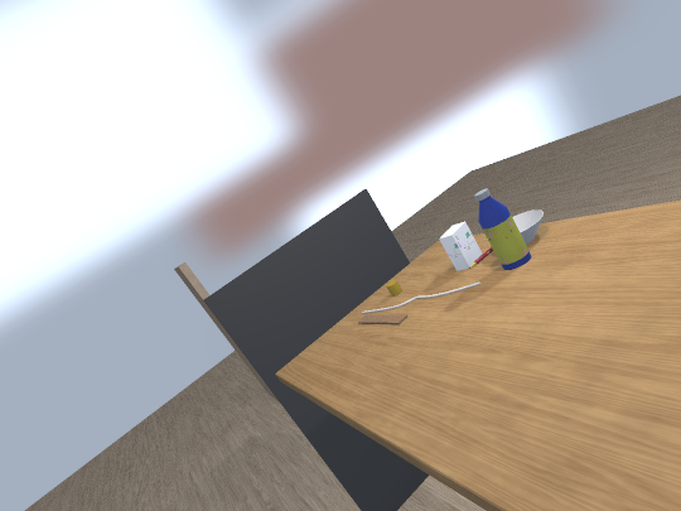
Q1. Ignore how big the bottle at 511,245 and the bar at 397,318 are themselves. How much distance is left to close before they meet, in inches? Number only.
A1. 9.5

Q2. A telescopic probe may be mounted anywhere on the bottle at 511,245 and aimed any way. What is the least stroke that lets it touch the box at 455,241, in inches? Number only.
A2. 4.2

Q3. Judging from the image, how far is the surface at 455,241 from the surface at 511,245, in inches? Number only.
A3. 6.6

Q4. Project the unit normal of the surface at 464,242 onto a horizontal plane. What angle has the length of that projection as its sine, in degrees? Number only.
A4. 89

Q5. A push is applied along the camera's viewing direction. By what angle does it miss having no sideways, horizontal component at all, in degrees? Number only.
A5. 80

